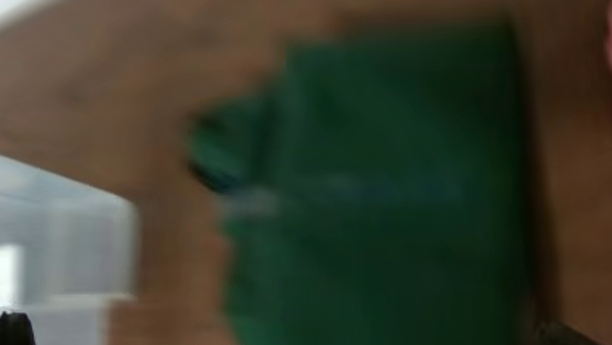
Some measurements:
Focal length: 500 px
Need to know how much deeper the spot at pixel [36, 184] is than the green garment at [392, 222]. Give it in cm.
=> 13.4 cm
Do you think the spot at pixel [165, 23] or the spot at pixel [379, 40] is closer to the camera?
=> The spot at pixel [379, 40]
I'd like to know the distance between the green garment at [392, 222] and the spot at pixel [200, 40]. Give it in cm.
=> 17.6 cm
